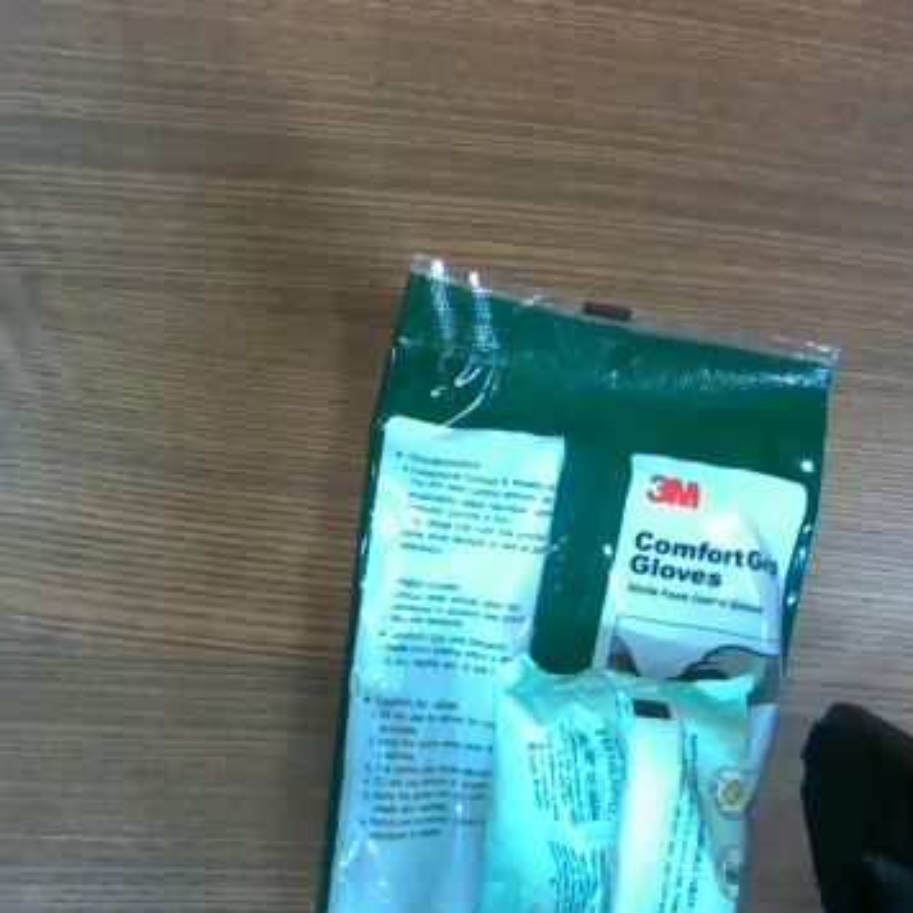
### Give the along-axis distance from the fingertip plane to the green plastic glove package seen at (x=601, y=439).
143 mm

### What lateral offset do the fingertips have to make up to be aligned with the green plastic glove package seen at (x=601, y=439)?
right 65 mm

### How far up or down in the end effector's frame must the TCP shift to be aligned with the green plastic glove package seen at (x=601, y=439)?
down 25 mm

